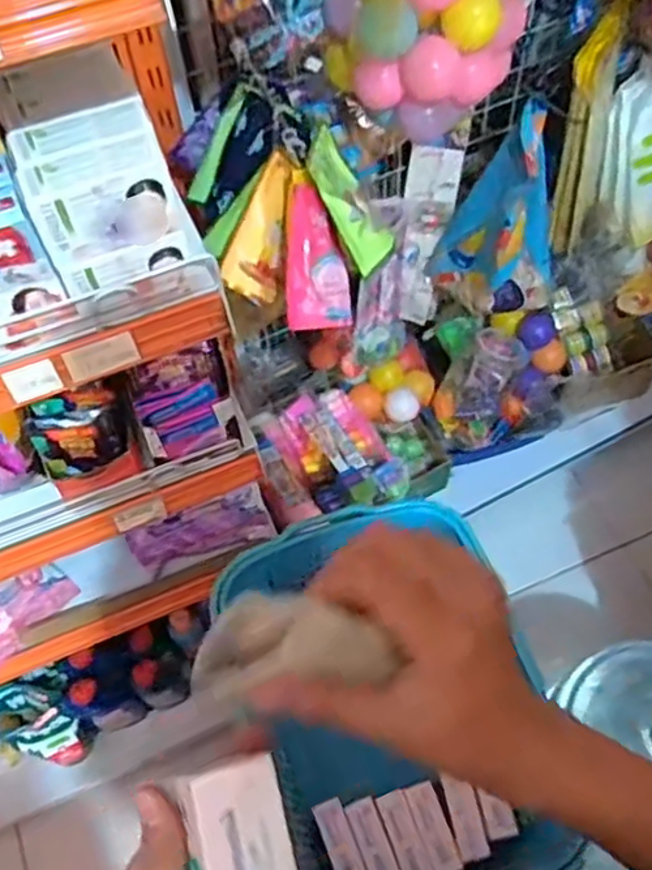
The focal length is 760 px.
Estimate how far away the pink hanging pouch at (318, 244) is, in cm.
73.9
